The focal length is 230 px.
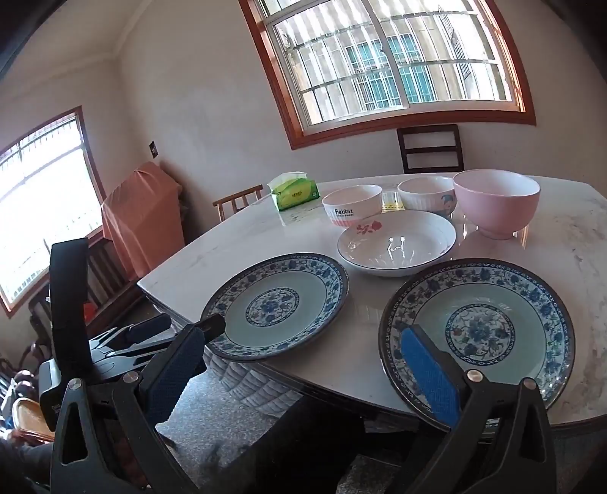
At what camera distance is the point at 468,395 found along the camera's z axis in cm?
5.5

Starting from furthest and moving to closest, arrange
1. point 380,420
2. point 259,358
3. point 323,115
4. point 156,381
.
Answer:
point 323,115 → point 259,358 → point 380,420 → point 156,381

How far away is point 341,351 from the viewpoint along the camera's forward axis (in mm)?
208

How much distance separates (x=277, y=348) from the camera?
0.212 meters

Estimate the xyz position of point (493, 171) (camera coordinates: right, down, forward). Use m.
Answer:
(0.329, -0.149, 0.282)

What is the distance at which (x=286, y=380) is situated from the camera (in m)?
0.207

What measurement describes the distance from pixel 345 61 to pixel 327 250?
4.790 ft

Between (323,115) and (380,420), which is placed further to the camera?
(323,115)

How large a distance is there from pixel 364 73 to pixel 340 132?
0.474 metres

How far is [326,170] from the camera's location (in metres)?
1.403

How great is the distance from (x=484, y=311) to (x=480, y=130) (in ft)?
3.905

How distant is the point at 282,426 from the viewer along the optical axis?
287 millimetres

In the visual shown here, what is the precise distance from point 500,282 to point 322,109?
1.595 meters

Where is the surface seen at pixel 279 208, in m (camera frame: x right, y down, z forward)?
(-0.069, -0.149, 0.680)

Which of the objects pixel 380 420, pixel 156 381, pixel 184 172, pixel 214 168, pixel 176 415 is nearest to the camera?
pixel 156 381

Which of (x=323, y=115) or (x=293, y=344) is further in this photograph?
(x=323, y=115)

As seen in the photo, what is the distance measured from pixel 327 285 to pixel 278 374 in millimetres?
123

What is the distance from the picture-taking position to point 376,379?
17.0cm

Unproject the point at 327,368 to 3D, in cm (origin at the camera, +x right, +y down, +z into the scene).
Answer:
(2.3, 10.0, 19.5)

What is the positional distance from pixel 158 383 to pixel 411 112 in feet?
4.527

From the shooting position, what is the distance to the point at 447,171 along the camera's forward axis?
100.5cm

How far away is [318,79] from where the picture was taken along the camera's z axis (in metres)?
1.251

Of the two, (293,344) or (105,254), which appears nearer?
(293,344)
